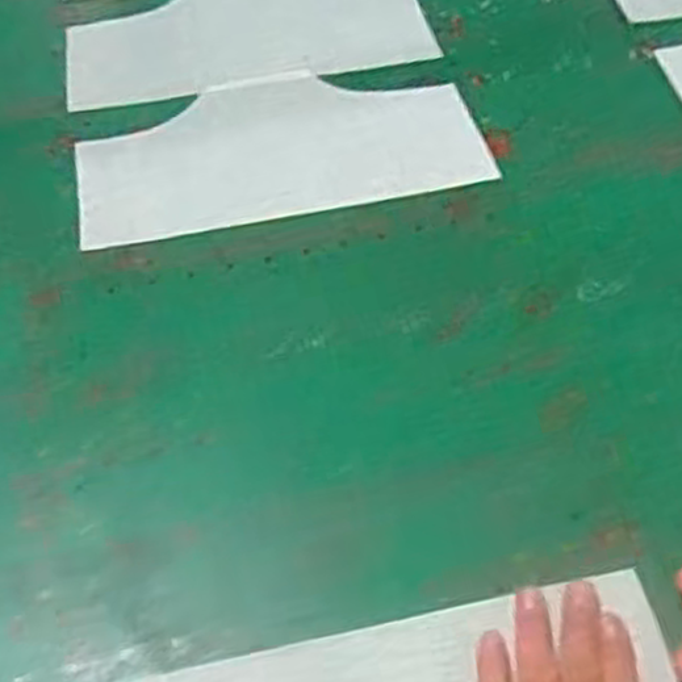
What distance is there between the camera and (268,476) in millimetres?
655

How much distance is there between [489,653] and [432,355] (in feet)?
0.714

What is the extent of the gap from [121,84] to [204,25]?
0.104 metres

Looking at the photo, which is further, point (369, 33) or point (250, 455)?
point (369, 33)

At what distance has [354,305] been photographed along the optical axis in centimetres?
72.7

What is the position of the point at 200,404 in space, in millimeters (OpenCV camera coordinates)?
(-97, 43, 692)

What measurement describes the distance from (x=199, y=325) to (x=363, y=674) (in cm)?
28.8

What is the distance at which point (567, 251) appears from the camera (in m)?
0.754

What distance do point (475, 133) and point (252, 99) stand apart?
7.73 inches

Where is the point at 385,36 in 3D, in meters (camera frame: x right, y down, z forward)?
(0.042, -0.287, 0.924)

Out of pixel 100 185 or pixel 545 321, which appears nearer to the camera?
pixel 545 321

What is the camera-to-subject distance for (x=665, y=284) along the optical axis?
0.742 m

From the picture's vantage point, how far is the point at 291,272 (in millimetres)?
751

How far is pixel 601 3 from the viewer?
3.074 ft

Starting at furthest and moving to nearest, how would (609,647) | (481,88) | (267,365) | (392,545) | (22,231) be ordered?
1. (481,88)
2. (22,231)
3. (267,365)
4. (392,545)
5. (609,647)

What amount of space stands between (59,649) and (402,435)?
0.248 m

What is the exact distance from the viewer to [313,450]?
66.5 cm

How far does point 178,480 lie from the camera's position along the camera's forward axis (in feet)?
2.165

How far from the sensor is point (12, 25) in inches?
37.89

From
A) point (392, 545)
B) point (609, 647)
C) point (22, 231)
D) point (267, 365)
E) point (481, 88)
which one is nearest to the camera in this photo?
point (609, 647)

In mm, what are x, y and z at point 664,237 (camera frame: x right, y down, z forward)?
(252, -81, 764)

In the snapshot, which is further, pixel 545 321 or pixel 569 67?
pixel 569 67

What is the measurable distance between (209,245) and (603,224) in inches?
12.14
